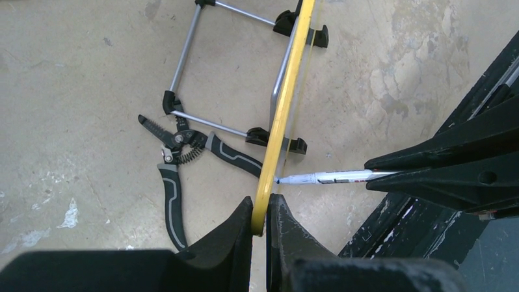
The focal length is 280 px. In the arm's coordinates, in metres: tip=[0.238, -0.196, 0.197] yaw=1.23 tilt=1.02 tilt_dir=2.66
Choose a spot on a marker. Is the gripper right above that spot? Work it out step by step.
Marker: at (349, 176)
Going straight down, the gripper lands at: (234, 198)
Offset right in the image ≈ 0.079 m
Offset up in the image ≈ 0.019 m
Image right, in the arm's axes = (cos(yaw), sin(yaw)) = (cos(1.23), sin(1.23)) = (0.334, 0.942)
Image up, in the arm's axes = (-sin(yaw), cos(yaw)) = (-0.942, 0.334)
Move = offset right * image right + offset up * image up = 0.079 * (0.334, 0.942) + 0.019 * (-0.942, 0.334) = (0.008, 0.081) m
Target = tip + move = (0.238, -0.196) + (0.008, 0.081) = (0.246, -0.115) m
Distance to move = sqrt(0.008^2 + 0.081^2) = 0.081 m
Lined up (within 0.02 m)? 0.081 >= 0.02, so no
